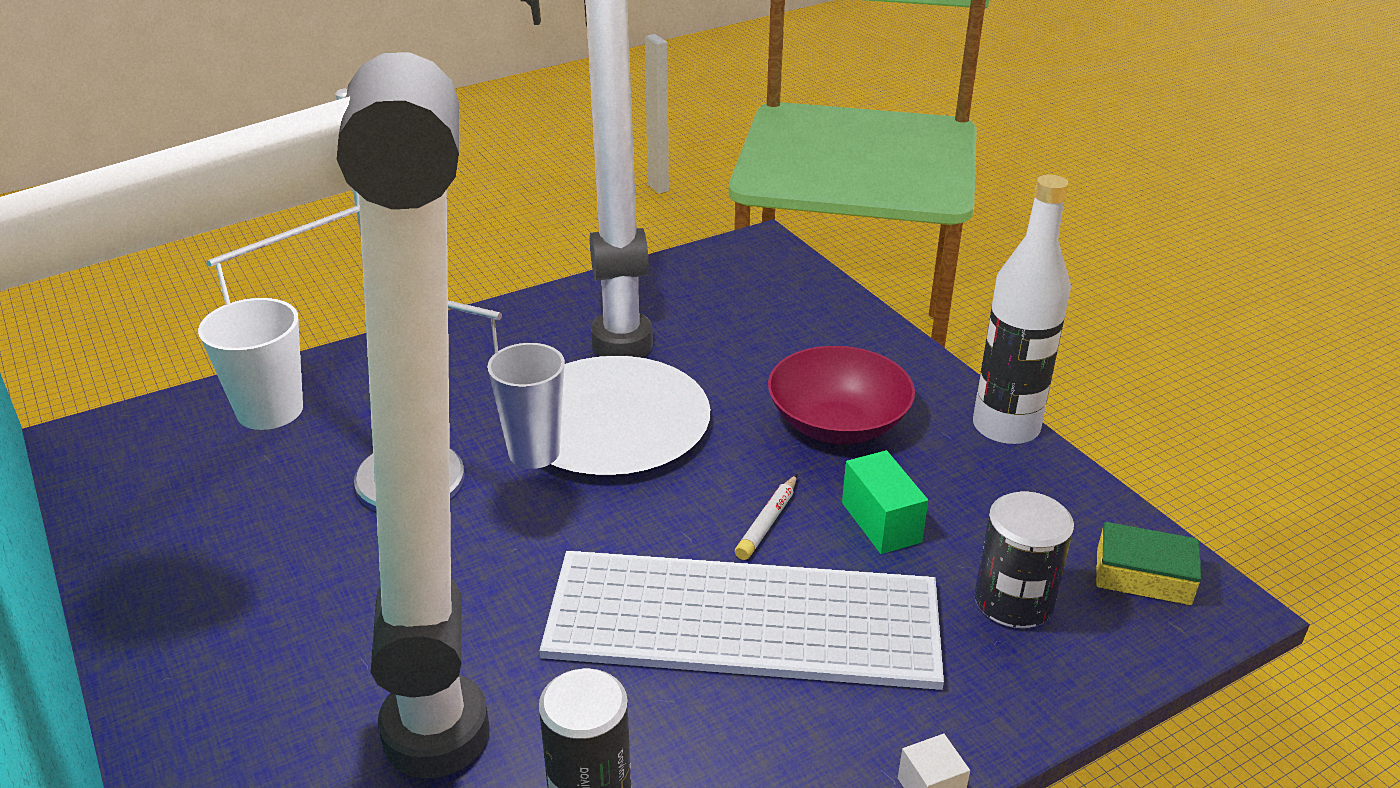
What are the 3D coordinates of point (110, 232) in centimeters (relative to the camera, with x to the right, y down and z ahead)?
(-33.8, -9.3, 71.0)

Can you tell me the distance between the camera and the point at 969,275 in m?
2.883

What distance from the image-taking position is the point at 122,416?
4.608 ft

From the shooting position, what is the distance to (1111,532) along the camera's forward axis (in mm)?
1202

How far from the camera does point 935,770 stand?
3.196 ft

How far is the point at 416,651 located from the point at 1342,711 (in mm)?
1519

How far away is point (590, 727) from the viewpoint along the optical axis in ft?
2.963

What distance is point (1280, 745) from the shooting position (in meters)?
1.802

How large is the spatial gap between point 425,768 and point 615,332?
0.625 meters

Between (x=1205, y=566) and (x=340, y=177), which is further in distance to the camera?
(x=1205, y=566)

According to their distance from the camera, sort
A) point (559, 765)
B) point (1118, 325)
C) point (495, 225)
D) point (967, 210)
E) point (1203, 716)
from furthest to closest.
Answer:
1. point (495, 225)
2. point (1118, 325)
3. point (967, 210)
4. point (1203, 716)
5. point (559, 765)

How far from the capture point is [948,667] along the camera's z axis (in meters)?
1.111

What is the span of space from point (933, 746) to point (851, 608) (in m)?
0.180

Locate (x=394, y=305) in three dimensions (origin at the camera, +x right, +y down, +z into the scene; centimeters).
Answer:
(-19.0, -5.5, 76.9)

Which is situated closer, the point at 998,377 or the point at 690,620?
the point at 690,620

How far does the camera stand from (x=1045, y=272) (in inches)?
49.50

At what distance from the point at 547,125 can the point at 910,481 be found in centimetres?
255.6
